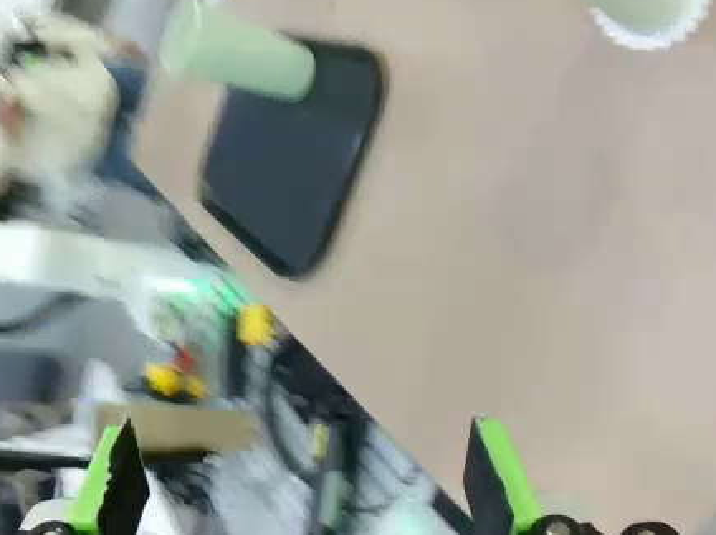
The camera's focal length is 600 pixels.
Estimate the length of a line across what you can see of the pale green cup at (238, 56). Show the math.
Real size ≈ 7.0 cm
Edges: (228, 83), (251, 24)
Size in pixels = sqrt((251 - 228)^2 + (83 - 24)^2) = 63 px
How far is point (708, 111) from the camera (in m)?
0.303
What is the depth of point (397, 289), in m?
0.519
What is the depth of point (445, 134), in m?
0.494
